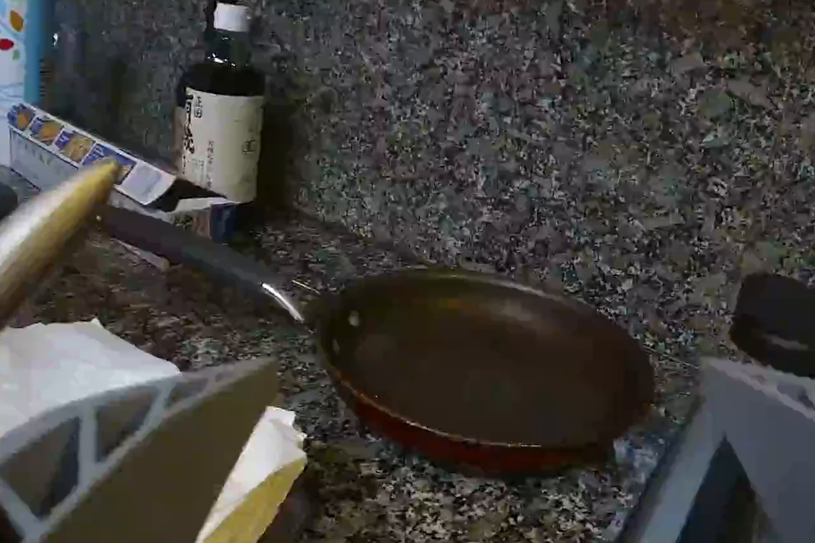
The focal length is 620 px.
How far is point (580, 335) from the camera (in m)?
0.44
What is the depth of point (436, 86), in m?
0.55
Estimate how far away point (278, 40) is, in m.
0.63
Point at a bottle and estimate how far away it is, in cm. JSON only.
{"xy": [219, 93], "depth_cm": 52.9}
